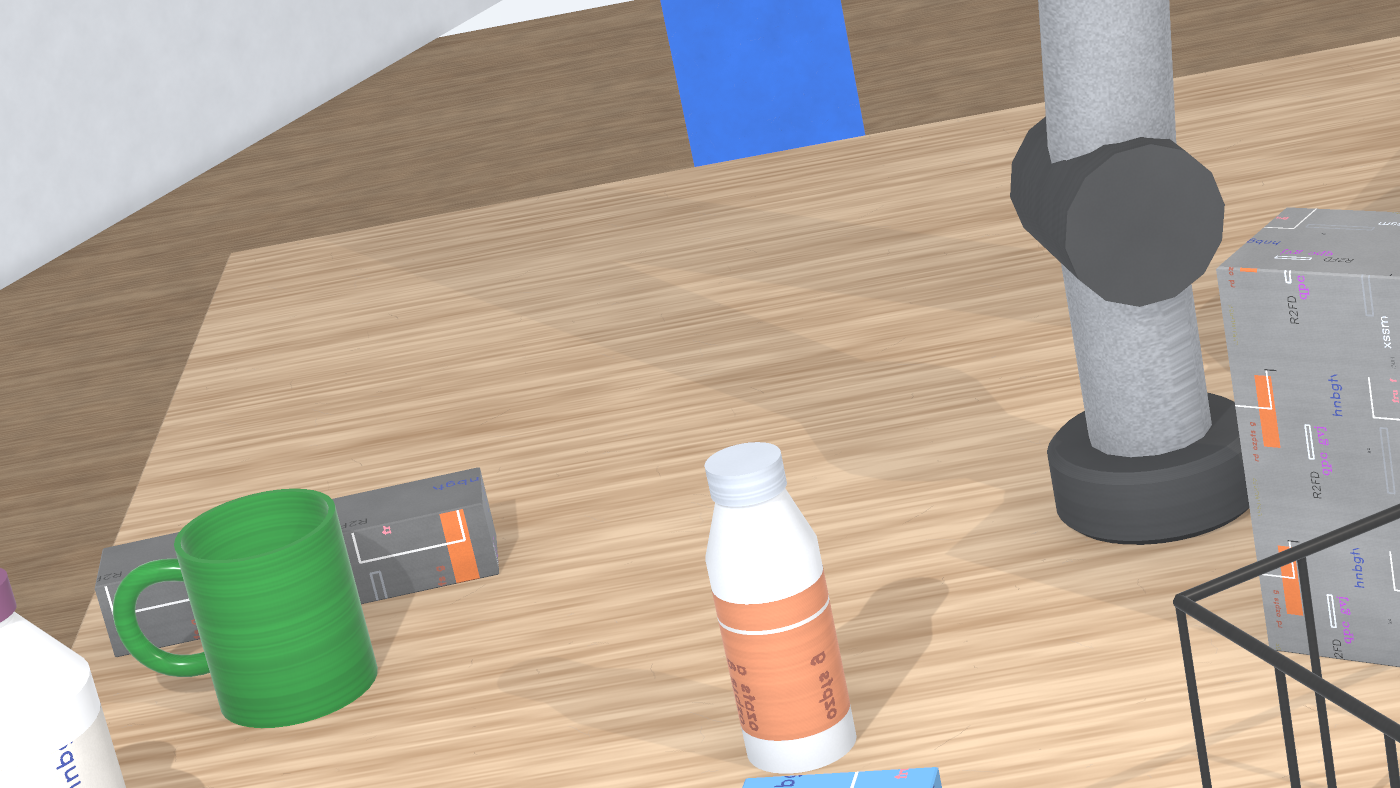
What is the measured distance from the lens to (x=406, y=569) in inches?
57.54

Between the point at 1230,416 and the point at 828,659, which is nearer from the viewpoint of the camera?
the point at 828,659

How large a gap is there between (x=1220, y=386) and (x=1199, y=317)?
9.0 centimetres

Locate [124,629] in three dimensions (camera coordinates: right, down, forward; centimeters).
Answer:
(-25.3, 10.3, 138.4)

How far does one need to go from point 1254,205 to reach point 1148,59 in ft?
1.417

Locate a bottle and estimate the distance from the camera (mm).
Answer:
(775,615), 1216 mm

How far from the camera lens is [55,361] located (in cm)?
448.1

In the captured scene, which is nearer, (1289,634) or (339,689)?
(1289,634)

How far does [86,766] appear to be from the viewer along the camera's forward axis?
119.2cm

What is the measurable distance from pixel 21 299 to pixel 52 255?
0.559 feet

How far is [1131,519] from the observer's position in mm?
1359

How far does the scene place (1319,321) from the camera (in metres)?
1.180

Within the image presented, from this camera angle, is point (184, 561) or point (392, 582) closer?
point (184, 561)

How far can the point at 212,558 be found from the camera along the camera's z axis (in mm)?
1396

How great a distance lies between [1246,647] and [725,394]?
0.642 metres

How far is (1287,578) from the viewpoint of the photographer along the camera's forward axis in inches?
48.78

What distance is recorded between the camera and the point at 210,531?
1.393m

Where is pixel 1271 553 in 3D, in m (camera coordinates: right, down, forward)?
(0.225, 0.063, 1.238)
